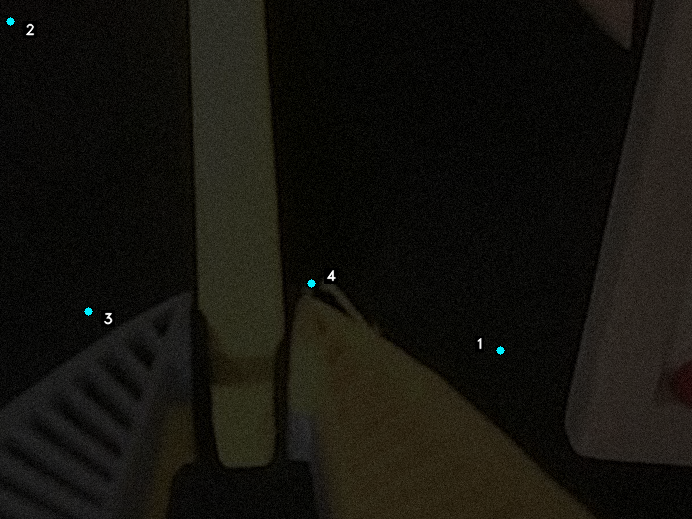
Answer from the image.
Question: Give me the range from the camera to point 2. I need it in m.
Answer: 0.137 m

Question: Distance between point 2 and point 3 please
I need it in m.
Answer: 0.045 m

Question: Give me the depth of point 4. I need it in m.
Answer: 0.157 m

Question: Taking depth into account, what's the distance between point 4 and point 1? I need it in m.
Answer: 0.031 m

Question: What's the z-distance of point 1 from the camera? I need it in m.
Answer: 0.163 m

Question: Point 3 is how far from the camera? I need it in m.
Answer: 0.156 m

